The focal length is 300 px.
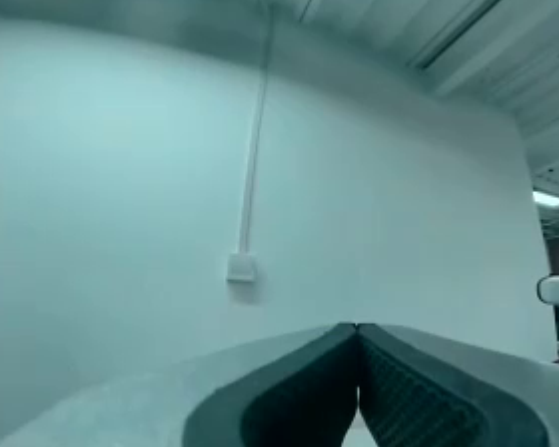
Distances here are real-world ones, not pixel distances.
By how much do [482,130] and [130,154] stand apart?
202.7cm

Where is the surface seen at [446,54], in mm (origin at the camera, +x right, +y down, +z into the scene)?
(982, -1028, 1452)

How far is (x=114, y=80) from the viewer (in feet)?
3.551

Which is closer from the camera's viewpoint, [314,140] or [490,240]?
[314,140]

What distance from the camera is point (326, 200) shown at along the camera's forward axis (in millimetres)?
1219

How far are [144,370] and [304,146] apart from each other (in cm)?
99.8

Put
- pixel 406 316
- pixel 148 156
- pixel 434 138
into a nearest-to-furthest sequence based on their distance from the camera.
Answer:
1. pixel 148 156
2. pixel 406 316
3. pixel 434 138

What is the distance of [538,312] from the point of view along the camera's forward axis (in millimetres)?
1439

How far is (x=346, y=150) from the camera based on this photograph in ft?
4.272

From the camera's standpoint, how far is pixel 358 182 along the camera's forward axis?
1280mm

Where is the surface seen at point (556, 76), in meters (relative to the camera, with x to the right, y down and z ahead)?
(1.908, -1.006, 1.375)

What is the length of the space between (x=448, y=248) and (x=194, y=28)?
63.38 inches

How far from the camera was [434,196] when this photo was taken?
1.388 meters

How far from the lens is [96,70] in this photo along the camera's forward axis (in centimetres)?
106.8

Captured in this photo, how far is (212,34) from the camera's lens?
4.073 ft

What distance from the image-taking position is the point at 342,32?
4.797 feet

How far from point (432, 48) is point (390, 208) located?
1065 mm

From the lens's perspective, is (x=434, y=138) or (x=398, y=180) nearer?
(x=398, y=180)

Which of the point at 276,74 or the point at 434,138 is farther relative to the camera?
the point at 434,138

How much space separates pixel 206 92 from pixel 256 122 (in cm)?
24.1

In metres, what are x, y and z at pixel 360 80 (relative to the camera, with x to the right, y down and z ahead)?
(0.406, -0.756, 1.432)

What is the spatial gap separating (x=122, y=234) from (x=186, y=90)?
60.0 cm

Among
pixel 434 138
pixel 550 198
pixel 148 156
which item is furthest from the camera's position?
pixel 550 198
